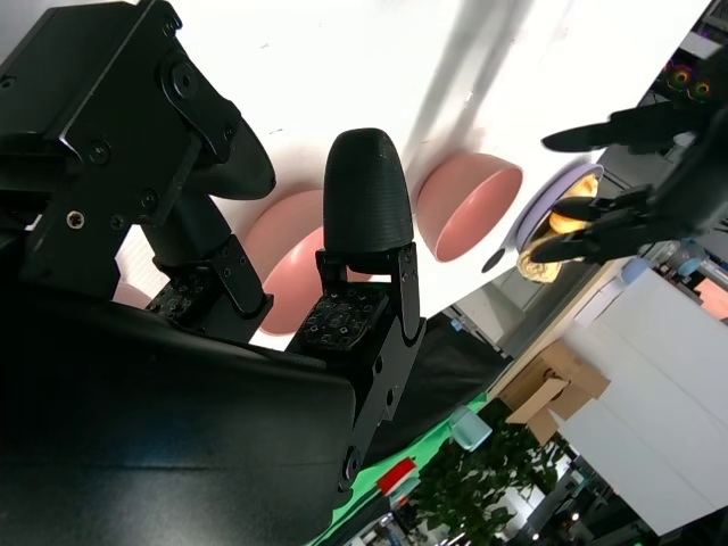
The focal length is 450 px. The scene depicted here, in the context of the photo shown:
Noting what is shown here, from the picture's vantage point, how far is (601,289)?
6.949 feet

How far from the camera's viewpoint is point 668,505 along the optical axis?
7.233ft

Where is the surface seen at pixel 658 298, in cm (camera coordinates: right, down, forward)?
(138.5, 10.9, 211.4)

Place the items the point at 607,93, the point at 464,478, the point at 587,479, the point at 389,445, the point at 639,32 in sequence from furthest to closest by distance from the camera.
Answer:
the point at 587,479 > the point at 464,478 > the point at 389,445 > the point at 607,93 > the point at 639,32

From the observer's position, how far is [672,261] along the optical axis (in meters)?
2.347

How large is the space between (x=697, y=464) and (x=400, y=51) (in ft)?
8.532

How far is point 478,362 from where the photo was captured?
3.787ft

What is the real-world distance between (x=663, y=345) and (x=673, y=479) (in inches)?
26.60

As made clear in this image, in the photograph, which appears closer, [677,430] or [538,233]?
[538,233]

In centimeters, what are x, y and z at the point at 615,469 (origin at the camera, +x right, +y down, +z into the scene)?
(130.6, 101.6, 232.8)

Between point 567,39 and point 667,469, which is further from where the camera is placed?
point 667,469

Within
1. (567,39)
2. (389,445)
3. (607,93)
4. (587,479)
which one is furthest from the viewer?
(587,479)

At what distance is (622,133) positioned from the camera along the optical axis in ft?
1.001

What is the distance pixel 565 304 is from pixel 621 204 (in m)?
1.827

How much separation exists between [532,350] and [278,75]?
220.9 centimetres

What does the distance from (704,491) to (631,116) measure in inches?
100.99

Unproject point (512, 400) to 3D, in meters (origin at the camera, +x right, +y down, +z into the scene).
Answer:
(0.780, 0.672, 2.401)

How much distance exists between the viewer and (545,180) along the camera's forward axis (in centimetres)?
67.7

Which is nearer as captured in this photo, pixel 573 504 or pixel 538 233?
pixel 538 233

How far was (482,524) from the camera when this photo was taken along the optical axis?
145.62 inches

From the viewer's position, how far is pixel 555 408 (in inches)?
92.50

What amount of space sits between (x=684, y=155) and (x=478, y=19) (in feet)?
0.552

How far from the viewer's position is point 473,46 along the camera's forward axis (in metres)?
0.343
